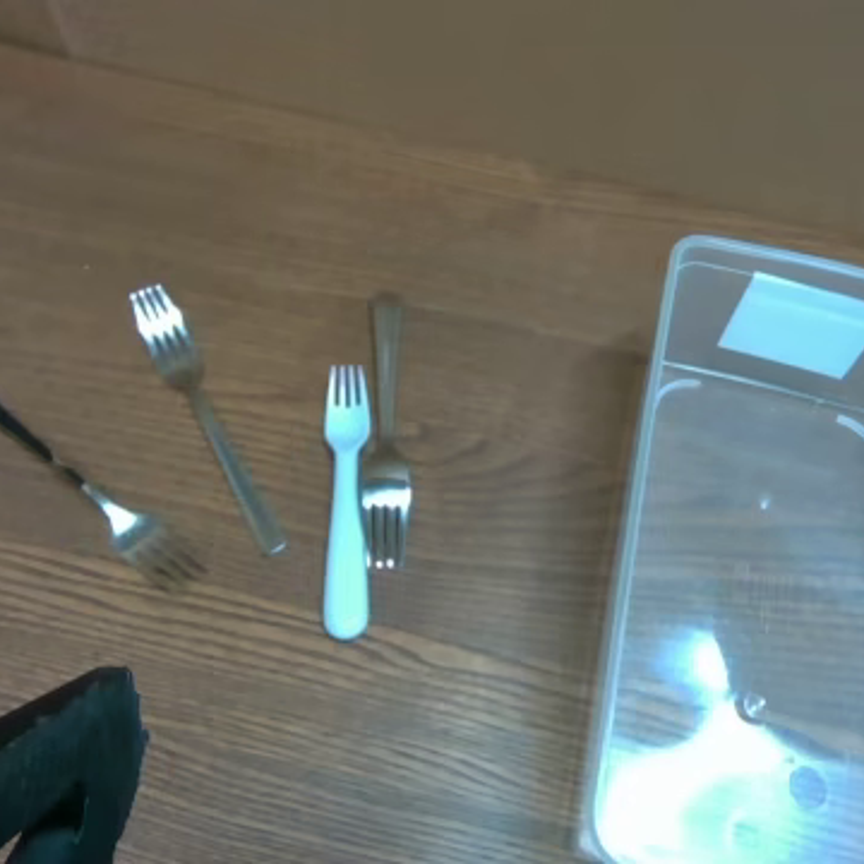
After a vertical cut through the gripper's center, which piece, left or right, should I keep to hold on to the white plastic fork at (346,411)? -> left
Cutting the print down the middle and keeping only the left piece, would you still have most of the metal fork at (162,320)? -> yes
To make the metal fork at (162,320)'s bounding box enclose the white plastic fork at (346,411) as well, do you extend it on the right or left side? -> right
